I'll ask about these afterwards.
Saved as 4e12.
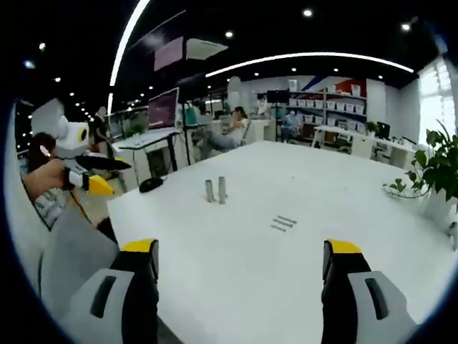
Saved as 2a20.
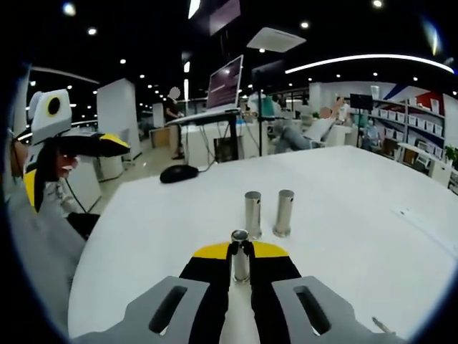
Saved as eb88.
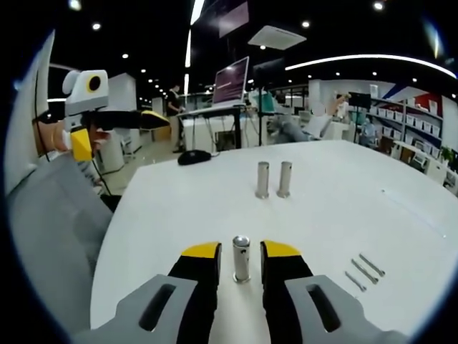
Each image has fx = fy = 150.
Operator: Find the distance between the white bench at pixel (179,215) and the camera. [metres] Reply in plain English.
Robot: I'd estimate 0.23 metres.
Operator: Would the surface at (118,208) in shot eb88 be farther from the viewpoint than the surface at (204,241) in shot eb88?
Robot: Yes
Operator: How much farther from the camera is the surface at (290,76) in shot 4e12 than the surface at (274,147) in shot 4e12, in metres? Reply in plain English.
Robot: 3.20 metres, approximately.
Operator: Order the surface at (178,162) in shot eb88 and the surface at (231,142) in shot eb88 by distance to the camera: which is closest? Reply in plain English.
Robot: I'd say the surface at (178,162) in shot eb88.
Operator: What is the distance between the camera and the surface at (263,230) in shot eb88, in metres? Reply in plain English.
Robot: I'd estimate 0.20 metres.
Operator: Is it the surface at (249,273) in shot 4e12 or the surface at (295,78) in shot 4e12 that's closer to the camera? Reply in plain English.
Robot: The surface at (249,273) in shot 4e12 is closer to the camera.
